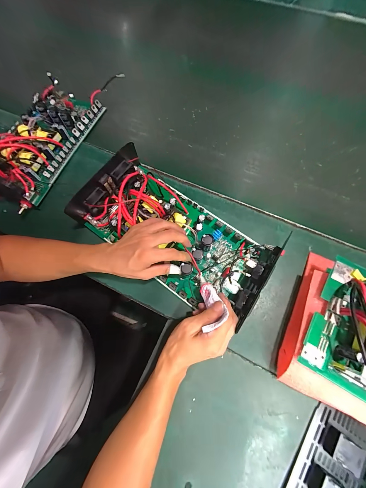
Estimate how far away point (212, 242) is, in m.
0.33
